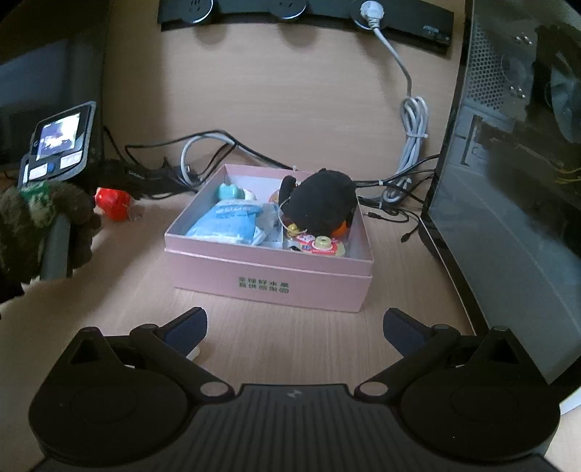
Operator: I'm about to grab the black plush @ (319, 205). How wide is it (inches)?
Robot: Just about 3.5 in.
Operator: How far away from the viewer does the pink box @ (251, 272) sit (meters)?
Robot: 0.237 m or so.
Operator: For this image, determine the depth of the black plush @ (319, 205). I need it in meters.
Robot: Estimated at 0.300 m.
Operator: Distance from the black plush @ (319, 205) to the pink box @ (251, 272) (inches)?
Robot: It comes to 4.5 in.
